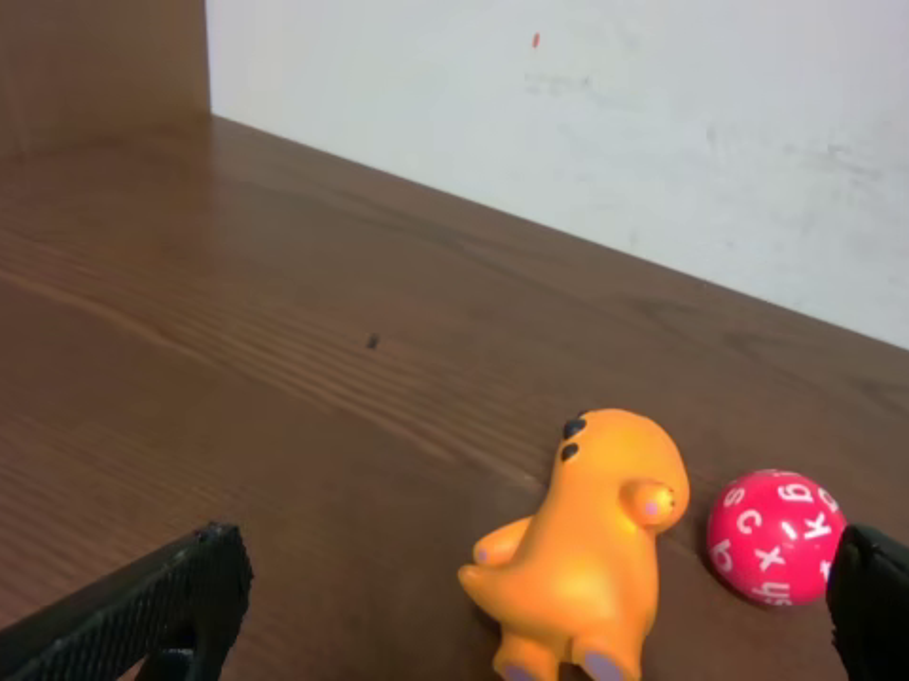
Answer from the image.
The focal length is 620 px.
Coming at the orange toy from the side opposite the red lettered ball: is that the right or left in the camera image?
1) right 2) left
2
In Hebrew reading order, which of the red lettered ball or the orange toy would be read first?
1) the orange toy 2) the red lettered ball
2
